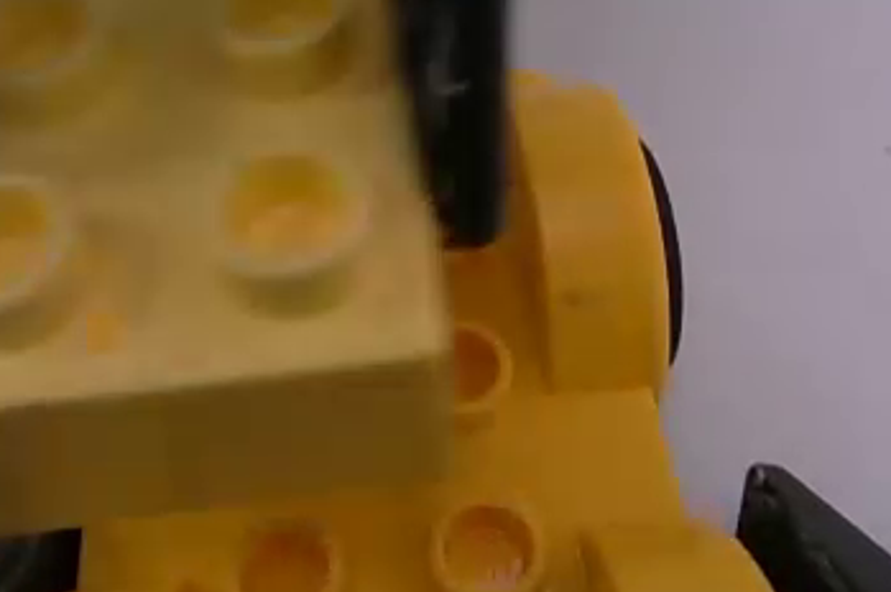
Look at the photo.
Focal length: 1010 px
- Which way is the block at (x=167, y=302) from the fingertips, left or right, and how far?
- 1.5 centimetres to the left
